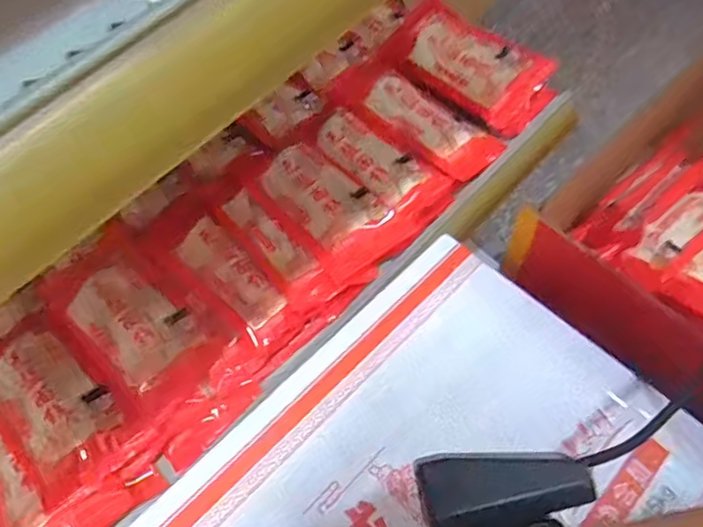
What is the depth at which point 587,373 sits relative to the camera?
39.0 centimetres

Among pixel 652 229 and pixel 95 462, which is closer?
pixel 95 462

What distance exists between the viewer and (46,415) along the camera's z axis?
40.0cm

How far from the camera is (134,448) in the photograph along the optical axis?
401 millimetres

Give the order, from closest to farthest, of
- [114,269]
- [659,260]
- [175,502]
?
[175,502]
[114,269]
[659,260]

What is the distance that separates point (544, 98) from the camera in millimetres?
571

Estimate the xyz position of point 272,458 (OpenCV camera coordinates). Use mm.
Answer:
(-50, 125, 367)

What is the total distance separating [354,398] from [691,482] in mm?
217

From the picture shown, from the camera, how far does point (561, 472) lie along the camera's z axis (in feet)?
0.792

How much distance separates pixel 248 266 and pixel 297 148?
0.121m

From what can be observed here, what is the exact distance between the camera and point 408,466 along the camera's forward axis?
1.193 ft

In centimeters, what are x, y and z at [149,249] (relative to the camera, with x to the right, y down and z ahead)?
(-16.7, -1.1, 47.2)

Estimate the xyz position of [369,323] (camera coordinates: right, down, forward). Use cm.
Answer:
(1.4, 4.7, 44.7)

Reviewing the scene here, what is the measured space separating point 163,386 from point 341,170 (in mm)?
233

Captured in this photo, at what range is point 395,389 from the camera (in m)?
0.389

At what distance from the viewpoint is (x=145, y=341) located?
1.411ft

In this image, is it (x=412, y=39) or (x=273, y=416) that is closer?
(x=273, y=416)

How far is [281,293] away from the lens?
1.476ft

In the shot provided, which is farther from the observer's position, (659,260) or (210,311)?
(659,260)

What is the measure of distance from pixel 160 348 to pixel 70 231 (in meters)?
0.269

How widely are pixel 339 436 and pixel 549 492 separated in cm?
16.1

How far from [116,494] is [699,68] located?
0.702m

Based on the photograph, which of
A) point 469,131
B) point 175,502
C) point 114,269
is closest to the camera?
point 175,502
